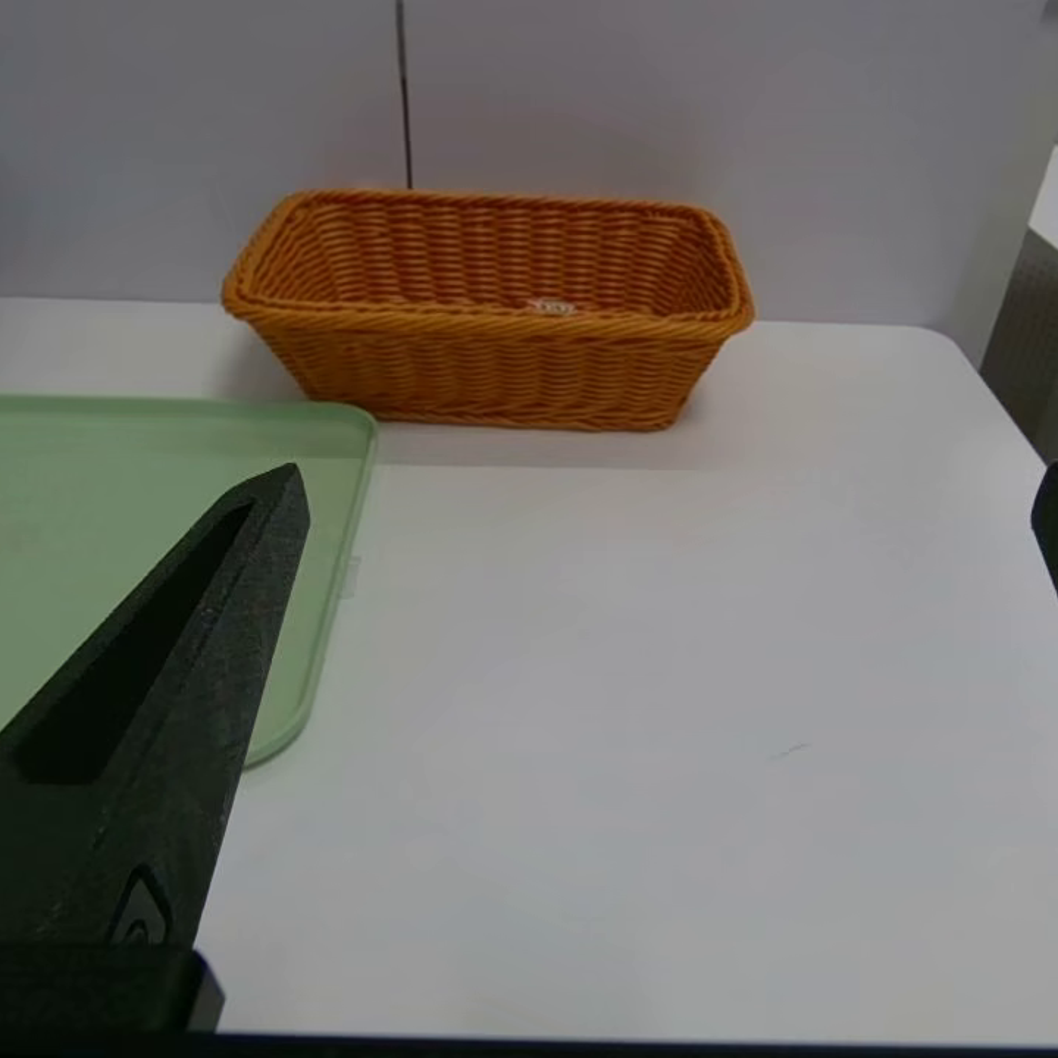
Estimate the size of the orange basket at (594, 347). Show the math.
Real span ≈ 27.9 cm
Edge pixels: (222, 298), (749, 322)
Span in the image = √((749 − 222)² + (322 − 298)²) = 528 px
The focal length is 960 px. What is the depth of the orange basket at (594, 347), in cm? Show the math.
Depth = focal length × real span / span in the image = 960 × 27.9 / 528 = 50.7 cm
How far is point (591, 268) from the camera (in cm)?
66.3
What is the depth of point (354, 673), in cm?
40.7
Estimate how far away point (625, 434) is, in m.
0.574
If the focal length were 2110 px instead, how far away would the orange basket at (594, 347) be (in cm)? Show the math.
Depth = focal length × real span / span in the image = 2110 × 27.9 / 528 = 111.5 cm
